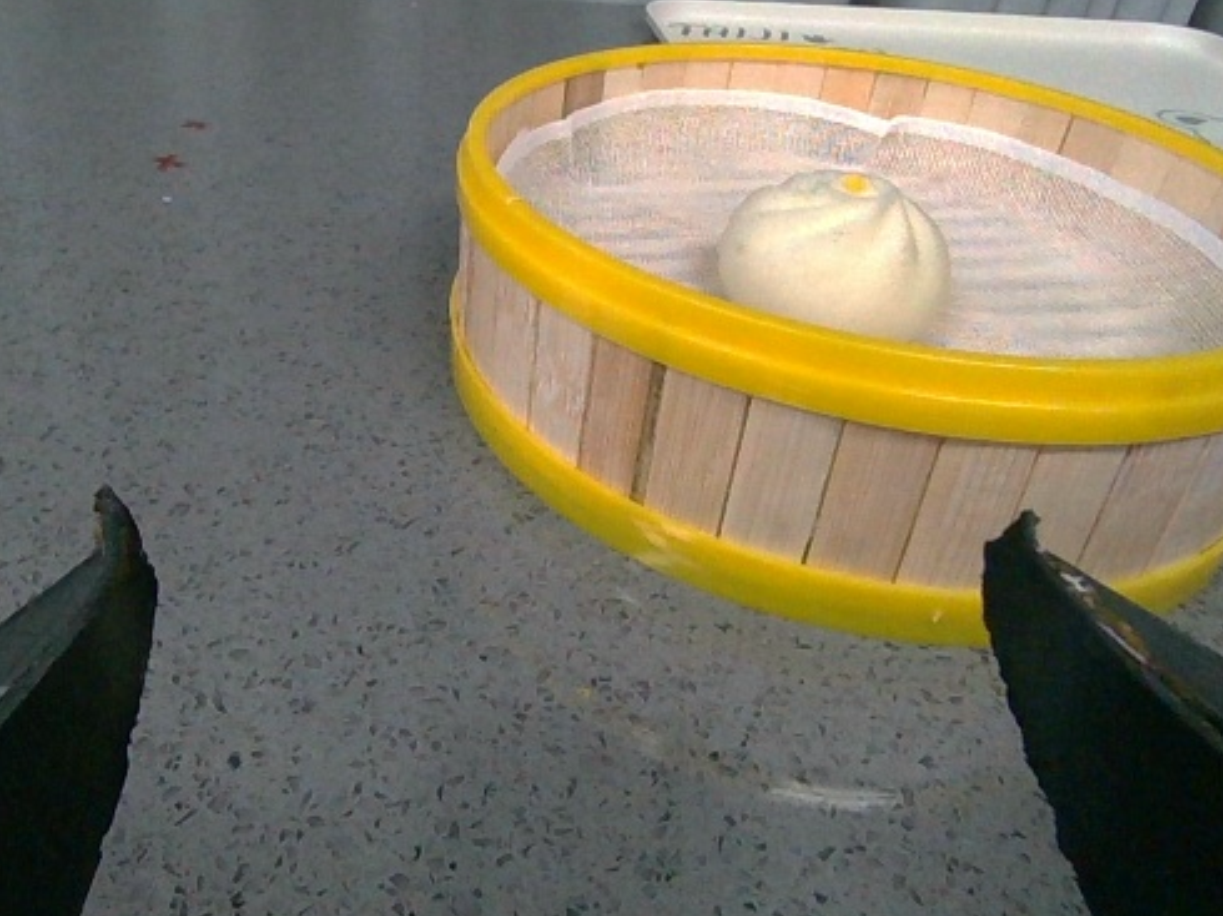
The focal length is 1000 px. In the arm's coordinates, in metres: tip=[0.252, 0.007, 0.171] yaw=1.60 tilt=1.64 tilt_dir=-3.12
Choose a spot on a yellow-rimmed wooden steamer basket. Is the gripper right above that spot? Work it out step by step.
Yellow-rimmed wooden steamer basket: pixel (812, 472)
Where the gripper would land: below the image
Offset right in the image ≈ 0.058 m
Offset up in the image ≈ 0.081 m
Image right, in the arm's axes = (cos(yaw), sin(yaw)) = (cos(1.60), sin(1.60)) = (-0.029, 1.000)
Image up, in the arm's axes = (-sin(yaw), cos(yaw)) = (-1.000, -0.029)
Move = offset right · image right + offset up · image up = 0.058 · (-0.029, 1.000) + 0.081 · (-1.000, -0.029) = (-0.083, 0.056) m
Target = tip + move = (0.252, 0.007) + (-0.083, 0.056) = (0.169, 0.063) m
Distance to move = √((-0.083)² + 0.056²) = 0.100 m
Lined up (within 0.02 m)? 0.100 ≥ 0.02, so no
